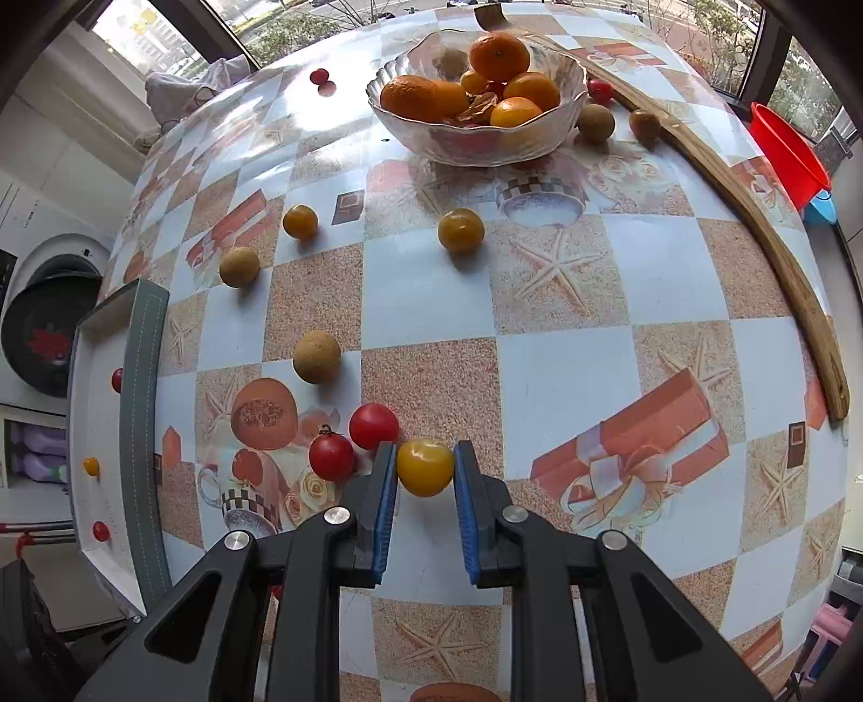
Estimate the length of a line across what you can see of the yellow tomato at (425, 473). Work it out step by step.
Physical size: about 2.0 cm
Opposite edges: (425, 438), (425, 496)
Apparent size = 496 - 438 = 58 px
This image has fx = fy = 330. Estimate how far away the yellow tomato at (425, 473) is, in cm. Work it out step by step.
Depth = focal length * physical size / apparent size = 330 * 2.0 / 58 = 11.4 cm
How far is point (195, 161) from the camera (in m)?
0.272
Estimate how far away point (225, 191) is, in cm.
23.0
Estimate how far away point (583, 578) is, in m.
0.063
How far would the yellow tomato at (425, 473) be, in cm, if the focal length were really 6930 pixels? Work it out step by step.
Depth = focal length * physical size / apparent size = 6930 * 2.0 / 58 = 239.0 cm
